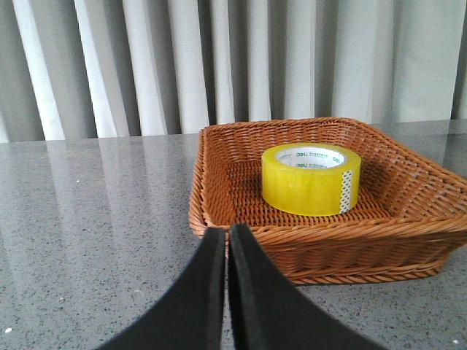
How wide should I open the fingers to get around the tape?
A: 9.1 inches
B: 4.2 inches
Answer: B
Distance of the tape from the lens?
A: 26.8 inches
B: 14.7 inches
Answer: B
